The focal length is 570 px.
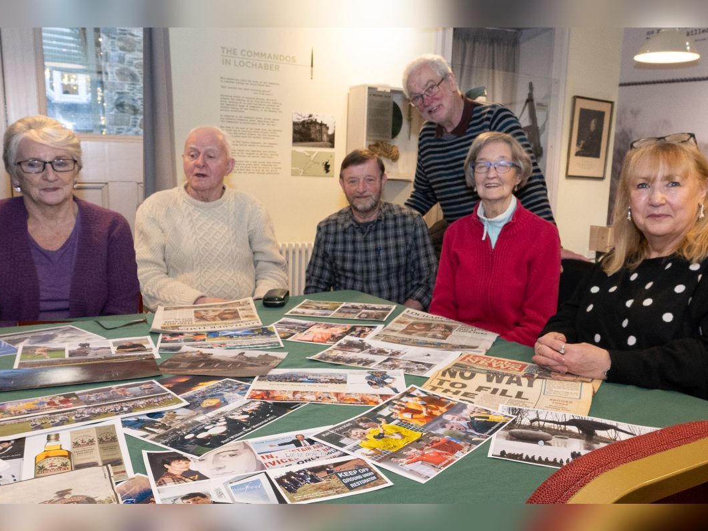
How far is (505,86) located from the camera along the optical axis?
502cm

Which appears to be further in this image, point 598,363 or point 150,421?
point 598,363

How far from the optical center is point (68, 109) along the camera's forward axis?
3.17 metres

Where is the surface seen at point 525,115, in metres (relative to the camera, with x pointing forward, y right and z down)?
(4.93, 1.48, -1.30)

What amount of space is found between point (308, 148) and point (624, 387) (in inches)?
121

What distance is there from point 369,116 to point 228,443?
10.6ft

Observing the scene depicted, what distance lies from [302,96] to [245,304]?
2370 mm

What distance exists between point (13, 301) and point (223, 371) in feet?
3.25

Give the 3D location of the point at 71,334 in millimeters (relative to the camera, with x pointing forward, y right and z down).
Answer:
(1422, -712, 173)

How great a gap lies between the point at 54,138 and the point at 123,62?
1696 millimetres

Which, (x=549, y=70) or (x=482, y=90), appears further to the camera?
(x=549, y=70)

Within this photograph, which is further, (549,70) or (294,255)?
(549,70)

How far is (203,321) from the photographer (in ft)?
5.16

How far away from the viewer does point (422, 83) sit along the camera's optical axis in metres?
2.29

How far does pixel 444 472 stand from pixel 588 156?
480 centimetres

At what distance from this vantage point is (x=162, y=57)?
10.4 feet

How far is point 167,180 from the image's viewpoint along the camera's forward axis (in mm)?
3188

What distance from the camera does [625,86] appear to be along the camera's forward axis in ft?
16.1

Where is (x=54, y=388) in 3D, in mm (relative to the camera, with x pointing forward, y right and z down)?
(1037, -552, 227)

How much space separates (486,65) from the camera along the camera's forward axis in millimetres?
4929

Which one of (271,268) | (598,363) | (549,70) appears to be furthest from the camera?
(549,70)

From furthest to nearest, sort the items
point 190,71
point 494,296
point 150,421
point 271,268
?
point 190,71 → point 271,268 → point 494,296 → point 150,421

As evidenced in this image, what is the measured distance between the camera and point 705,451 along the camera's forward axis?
36 centimetres
